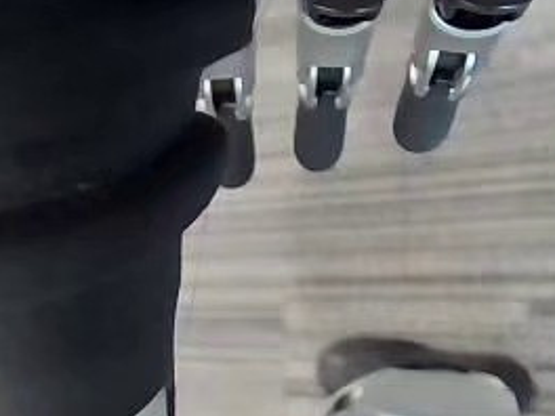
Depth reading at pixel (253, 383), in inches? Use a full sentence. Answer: The distance between the lens and pixel (253, 383) is 23 in.
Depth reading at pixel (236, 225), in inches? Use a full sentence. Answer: The distance between the lens and pixel (236, 225) is 23 in.
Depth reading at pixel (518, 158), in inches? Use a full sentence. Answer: The distance between the lens and pixel (518, 158) is 20 in.
